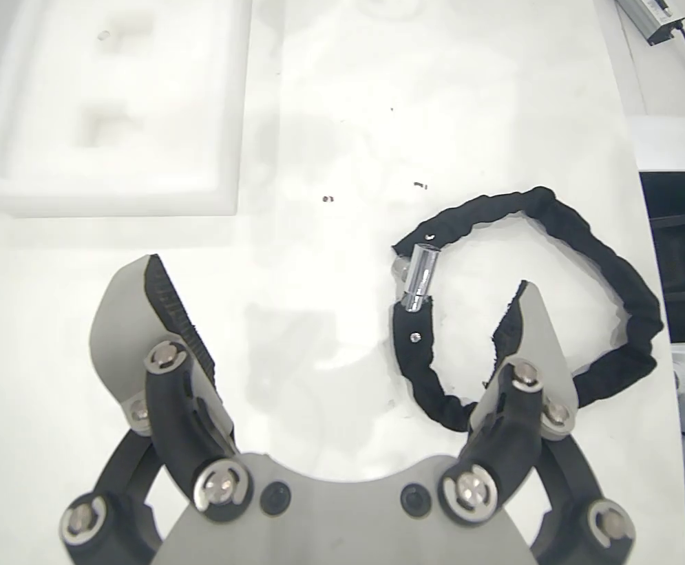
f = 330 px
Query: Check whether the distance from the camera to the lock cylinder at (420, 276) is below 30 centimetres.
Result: Yep.
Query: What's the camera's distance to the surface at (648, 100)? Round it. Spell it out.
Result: Ninety-six centimetres.
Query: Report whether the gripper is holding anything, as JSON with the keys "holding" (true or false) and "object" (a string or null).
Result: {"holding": false, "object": null}
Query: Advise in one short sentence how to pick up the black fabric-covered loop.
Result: Grip one section of the loop firmly and lift slowly, since it is flexible and may sag.
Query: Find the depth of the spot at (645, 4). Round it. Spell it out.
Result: Ninety-four centimetres.
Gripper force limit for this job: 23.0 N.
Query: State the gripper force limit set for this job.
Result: 23.0 N
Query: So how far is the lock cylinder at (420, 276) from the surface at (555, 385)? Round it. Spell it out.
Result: Fourteen centimetres.
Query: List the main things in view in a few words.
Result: Gripper, black chain lock, white foam-like block, white tabletop
